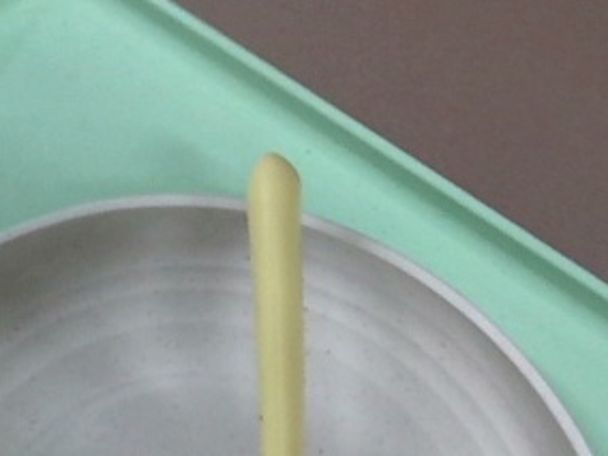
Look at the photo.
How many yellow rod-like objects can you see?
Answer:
Just one
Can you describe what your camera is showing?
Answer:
A pale yellow rod or handle with a rounded end sticks up in front of a round silvery metal dish, which is on a mint-green tray next to a brown surface.
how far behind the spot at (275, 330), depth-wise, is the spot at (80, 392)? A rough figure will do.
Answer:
8cm
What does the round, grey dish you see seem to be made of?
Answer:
Metal
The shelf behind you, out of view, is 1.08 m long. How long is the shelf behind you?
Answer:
The shelf behind you is 1.08 m long.
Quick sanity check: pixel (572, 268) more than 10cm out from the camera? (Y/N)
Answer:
Y
